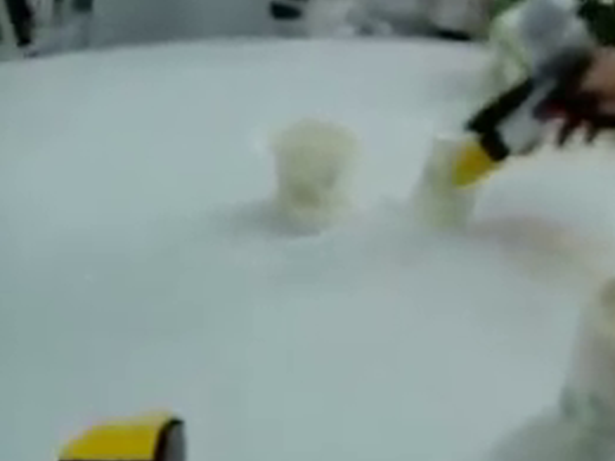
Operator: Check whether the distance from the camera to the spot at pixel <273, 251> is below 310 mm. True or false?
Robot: False.
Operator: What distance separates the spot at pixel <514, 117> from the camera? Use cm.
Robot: That's 41.5 cm.
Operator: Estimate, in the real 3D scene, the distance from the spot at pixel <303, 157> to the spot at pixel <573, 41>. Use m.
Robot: roughly 0.254 m
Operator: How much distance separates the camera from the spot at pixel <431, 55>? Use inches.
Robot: About 47.7 in.
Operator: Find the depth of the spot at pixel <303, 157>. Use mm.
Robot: That's 432 mm.
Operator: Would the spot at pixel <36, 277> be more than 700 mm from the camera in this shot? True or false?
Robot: False.
